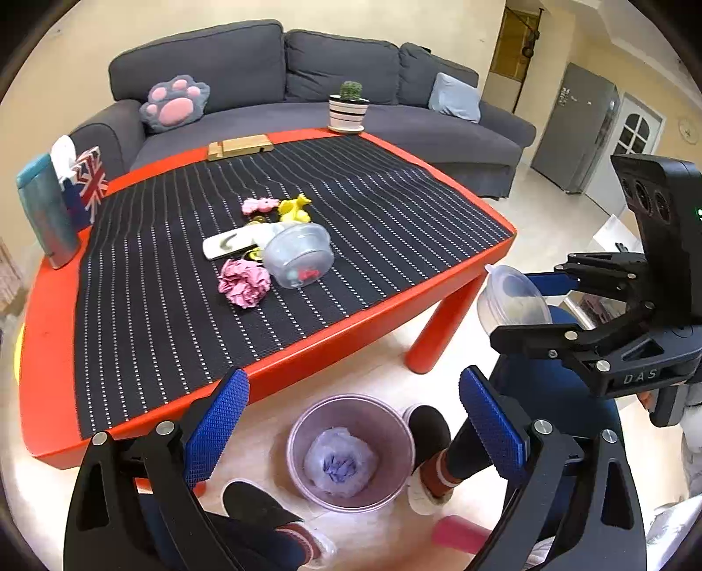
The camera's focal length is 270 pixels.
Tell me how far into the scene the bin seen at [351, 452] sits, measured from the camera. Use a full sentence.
The camera sees the bin seen at [351, 452] at a depth of 0.526 m.
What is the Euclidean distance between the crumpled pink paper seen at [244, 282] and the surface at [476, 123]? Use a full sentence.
Measured point to point, the crumpled pink paper seen at [244, 282] and the surface at [476, 123] are 1.862 m apart.
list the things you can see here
sofa, cushions, table, cactus, tissue box, plastic container, bin, shoes, fridge, grippers
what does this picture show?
a gripper's view of a cluttered red table in a living room, with a second gripper on the right holding a clear plastic piece.
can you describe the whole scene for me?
a living room with a red-edged table covered by a black mat with white dashed lines, and a dark grey sofa behind it. a few small items sit on the table, including a clear plastic container, a crumpled pink thing and a potted cactus. someone is sitting close by with a round bin between their feet, and black gripper jaws with blue pads show at the bottom of the view.
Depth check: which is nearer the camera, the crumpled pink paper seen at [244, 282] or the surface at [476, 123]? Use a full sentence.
Between the crumpled pink paper seen at [244, 282] and the surface at [476, 123], the one that comes first in depth is the crumpled pink paper seen at [244, 282].
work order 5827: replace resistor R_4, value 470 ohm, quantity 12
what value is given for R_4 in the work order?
470 ohm
